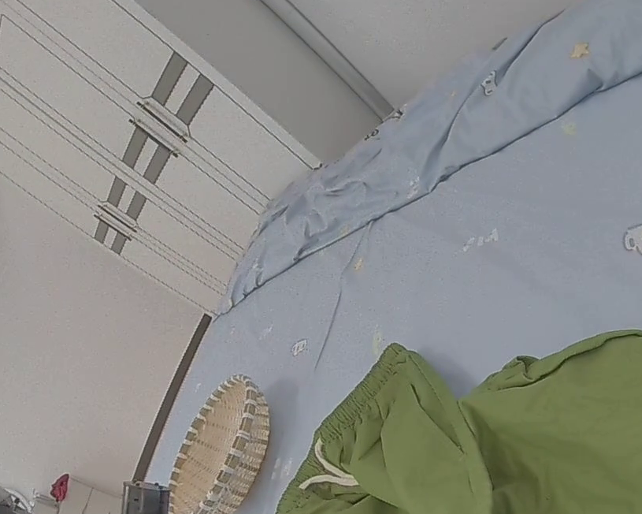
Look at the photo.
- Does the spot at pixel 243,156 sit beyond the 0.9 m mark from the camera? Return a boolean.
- True
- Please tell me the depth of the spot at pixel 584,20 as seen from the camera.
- About 0.556 m.
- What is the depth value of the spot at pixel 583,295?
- About 0.322 m.
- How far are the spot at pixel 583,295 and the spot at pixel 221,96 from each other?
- About 1.418 m.
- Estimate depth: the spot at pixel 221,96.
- About 1.469 m.
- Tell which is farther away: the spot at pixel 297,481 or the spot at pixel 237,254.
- The spot at pixel 237,254.
